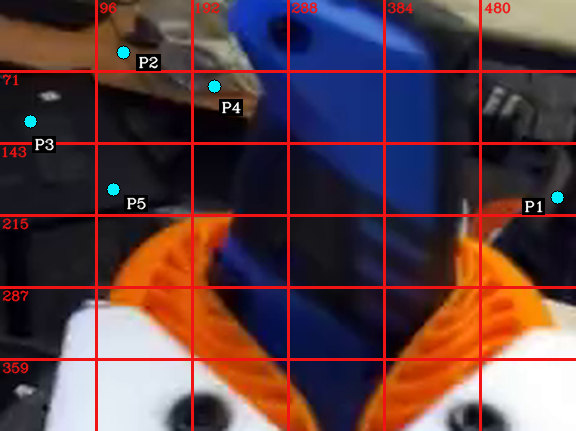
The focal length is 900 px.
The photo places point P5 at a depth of 0.91 meters.
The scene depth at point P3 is 1.03 meters.
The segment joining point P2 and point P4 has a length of 0.21 meters.
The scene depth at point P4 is 1.38 meters.
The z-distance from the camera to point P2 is 1.50 meters.
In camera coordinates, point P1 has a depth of 1.28 meters.
